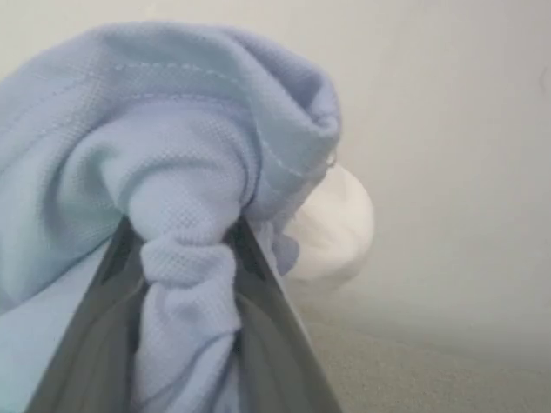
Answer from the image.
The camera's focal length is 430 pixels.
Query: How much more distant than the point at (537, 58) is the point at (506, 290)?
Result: 14.6 centimeters more distance.
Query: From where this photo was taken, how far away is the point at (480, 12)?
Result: It's roughly 33.9 centimeters from the lens.
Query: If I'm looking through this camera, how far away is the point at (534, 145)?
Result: It's about 40.2 centimeters away.
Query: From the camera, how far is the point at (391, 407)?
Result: Roughly 37.5 centimeters.
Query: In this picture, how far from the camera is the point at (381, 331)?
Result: About 55.8 centimeters from the camera.
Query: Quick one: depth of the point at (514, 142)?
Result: The point at (514, 142) sits about 40.1 centimeters away.
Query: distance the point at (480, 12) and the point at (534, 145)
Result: 13.0 centimeters or so.
